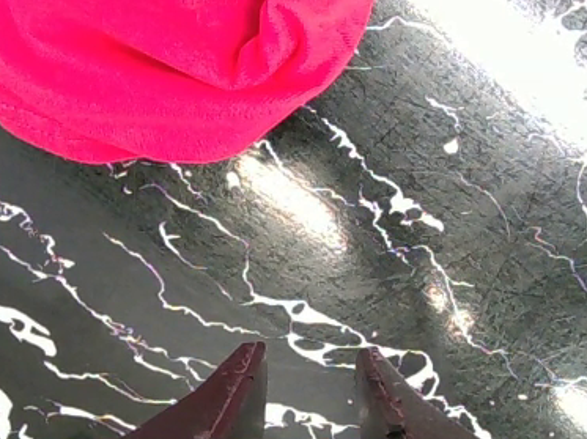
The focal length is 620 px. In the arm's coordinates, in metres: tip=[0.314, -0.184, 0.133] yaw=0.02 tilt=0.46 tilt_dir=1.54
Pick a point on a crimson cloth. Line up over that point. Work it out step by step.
Crimson cloth: pixel (156, 29)
Where the gripper would land: (306, 212)
Error right in the image ≈ -0.052 m
Error up in the image ≈ 0.072 m
Image right, in the arm's axes = (cos(yaw), sin(yaw)) = (cos(0.02), sin(0.02)) = (1.000, 0.020)
Image up, in the arm's axes = (-sin(yaw), cos(yaw)) = (-0.020, 1.000)
Move = error right × image right + error up × image up = -0.052 × (1.000, 0.020) + 0.072 × (-0.020, 1.000) = (-0.053, 0.071) m
Target = tip + move = (0.314, -0.184) + (-0.053, 0.071) = (0.261, -0.113) m
Length of the move = √((-0.053)² + 0.071²) = 0.089 m
Lined up before the move (within 0.02 m)? 0.089 ≥ 0.02, so no
